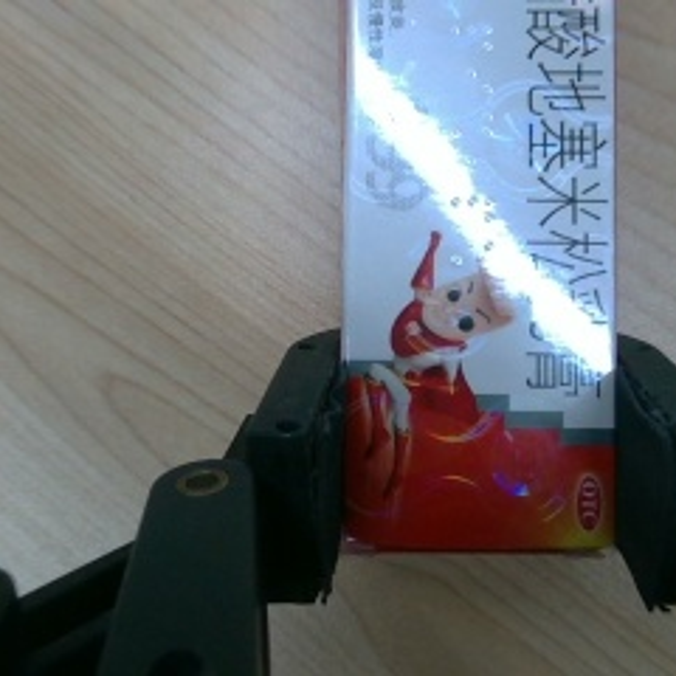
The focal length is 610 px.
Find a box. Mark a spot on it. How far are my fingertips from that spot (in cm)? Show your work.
Where the fingertips would meet: pixel (461, 384), depth ≈ 11.2 cm
Box: pixel (477, 142), depth ≈ 9.2 cm
Forward = object depth − fingertip depth = 9.2 − 11.2 = -2.0 cm
Right of the fingertips ≈ 0.1 cm
Down from the fingertips ≈ -3.8 cm
Distance = √(forward² + right² + down²) = √((-2.0)² + 0.1² + (-3.8)²) = 4.3 cm
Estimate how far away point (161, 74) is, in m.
0.131
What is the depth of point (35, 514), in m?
0.127
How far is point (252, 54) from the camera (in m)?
0.132
